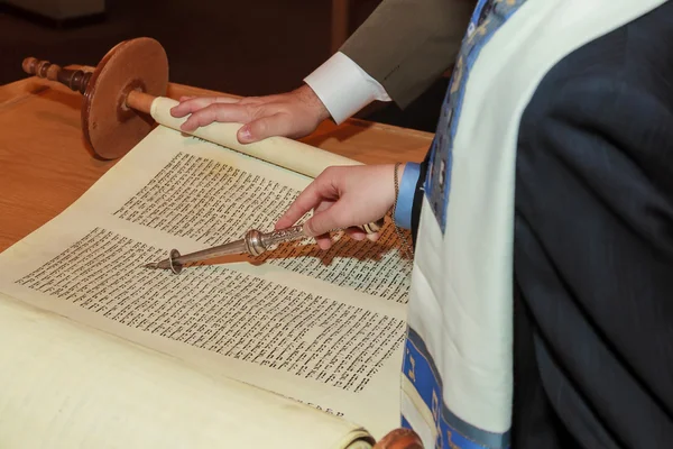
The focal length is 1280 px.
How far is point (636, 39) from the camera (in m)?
0.870
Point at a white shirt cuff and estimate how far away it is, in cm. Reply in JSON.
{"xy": [344, 86], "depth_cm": 146.0}
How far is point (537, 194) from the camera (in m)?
0.885
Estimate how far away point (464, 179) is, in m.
0.923
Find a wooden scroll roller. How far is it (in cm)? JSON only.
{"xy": [114, 93], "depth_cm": 140.6}
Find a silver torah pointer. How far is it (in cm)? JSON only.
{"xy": [242, 247], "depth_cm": 120.3}
